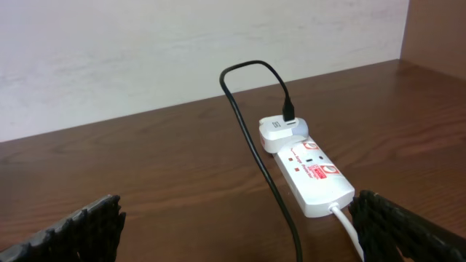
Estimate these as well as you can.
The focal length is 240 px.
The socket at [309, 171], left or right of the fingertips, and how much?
Right by 0.099 metres
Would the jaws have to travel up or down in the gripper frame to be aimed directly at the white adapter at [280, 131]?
Down
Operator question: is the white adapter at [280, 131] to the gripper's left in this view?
No
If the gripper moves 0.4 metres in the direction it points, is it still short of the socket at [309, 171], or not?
No
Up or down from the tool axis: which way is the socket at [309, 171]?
Down
